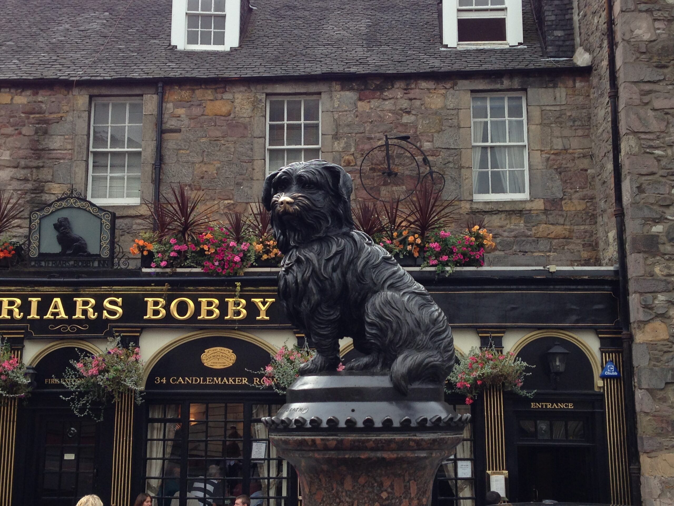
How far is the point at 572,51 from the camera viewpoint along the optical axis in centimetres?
1322

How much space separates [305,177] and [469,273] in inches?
298

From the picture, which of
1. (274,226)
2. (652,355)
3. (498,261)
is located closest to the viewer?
(274,226)

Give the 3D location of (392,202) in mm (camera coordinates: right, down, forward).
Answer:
(833, -751, 12086)

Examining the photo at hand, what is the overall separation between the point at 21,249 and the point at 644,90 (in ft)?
30.5

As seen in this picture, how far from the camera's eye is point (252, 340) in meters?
11.7

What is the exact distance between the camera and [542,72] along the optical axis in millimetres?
12812

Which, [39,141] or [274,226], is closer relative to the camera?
[274,226]

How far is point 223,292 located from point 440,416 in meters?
8.22

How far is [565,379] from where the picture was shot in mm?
11414

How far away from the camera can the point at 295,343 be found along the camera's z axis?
11625 millimetres

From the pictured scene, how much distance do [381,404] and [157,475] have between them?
859 cm

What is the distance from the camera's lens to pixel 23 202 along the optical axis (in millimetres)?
12906

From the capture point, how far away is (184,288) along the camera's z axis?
11664mm

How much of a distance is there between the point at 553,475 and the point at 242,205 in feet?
20.1

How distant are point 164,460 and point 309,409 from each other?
837cm

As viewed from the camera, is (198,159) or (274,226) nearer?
(274,226)

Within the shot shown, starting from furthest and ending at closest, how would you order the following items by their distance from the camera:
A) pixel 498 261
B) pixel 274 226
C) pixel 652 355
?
pixel 498 261 → pixel 652 355 → pixel 274 226

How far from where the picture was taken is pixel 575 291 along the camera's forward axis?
1142 cm

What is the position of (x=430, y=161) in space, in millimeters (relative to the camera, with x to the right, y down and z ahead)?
(1469, -1436, 12812)

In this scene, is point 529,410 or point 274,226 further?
point 529,410

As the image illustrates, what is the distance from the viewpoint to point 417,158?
504 inches

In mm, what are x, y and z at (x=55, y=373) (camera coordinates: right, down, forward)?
(-4073, 1740, 11750)
